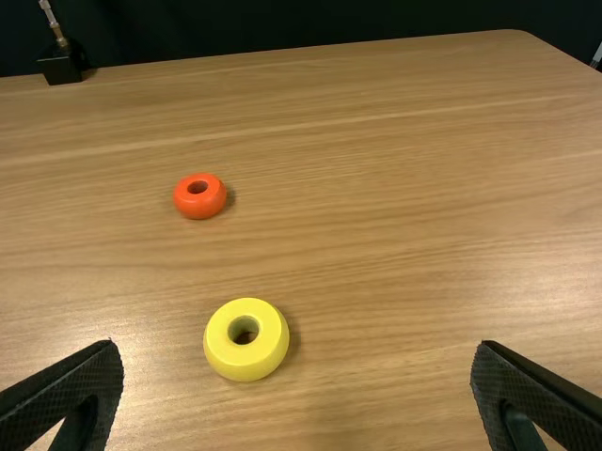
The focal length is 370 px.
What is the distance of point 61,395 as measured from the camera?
7.2 centimetres

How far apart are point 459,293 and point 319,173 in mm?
162

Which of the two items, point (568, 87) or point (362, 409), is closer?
point (362, 409)

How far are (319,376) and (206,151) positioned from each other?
255 mm

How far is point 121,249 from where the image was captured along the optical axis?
0.28 m

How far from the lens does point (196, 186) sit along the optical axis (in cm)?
30.8

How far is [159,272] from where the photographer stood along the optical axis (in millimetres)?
265

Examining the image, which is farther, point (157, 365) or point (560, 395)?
point (157, 365)

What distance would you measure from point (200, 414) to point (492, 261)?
21.6 cm

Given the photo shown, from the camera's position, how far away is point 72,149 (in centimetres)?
38.7

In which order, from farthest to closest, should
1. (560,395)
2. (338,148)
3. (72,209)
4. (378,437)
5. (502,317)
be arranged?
1. (338,148)
2. (72,209)
3. (502,317)
4. (378,437)
5. (560,395)

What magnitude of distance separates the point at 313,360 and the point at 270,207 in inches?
5.45

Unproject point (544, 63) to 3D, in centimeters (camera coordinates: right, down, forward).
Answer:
(34.3, -22.6, 49.7)

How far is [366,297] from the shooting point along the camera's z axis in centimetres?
24.3

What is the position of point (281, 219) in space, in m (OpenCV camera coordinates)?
(-0.011, -0.006, 0.298)

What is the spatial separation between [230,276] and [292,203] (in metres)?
0.09

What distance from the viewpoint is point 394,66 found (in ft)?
1.66

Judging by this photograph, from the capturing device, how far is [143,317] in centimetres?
23.9

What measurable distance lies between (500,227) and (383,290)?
115mm

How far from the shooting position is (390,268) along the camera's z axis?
0.848 ft

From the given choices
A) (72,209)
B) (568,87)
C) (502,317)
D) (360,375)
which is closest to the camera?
(360,375)

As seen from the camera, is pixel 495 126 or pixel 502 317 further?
pixel 495 126

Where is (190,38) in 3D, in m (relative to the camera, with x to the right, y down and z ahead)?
(-0.184, -0.333, 0.638)
